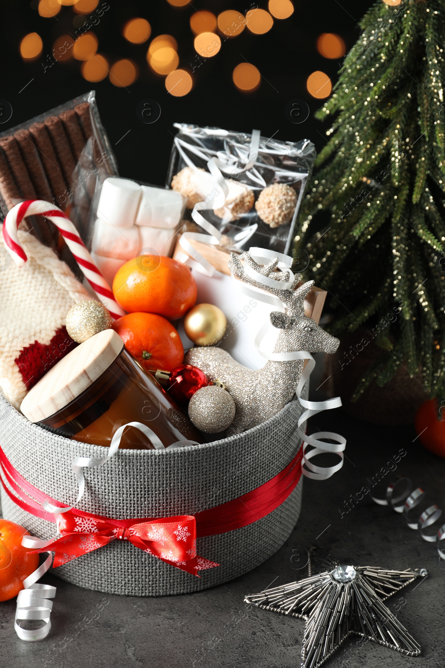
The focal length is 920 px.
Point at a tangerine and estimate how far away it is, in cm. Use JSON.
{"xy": [155, 286], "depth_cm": 67.0}
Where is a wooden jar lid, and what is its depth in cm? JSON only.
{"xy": [72, 376], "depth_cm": 58.0}
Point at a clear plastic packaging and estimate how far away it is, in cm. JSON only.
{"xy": [243, 182], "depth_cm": 73.8}
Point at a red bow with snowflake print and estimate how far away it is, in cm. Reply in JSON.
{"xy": [139, 534], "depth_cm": 59.2}
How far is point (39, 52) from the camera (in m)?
0.875
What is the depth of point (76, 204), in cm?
74.2
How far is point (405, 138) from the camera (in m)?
0.703
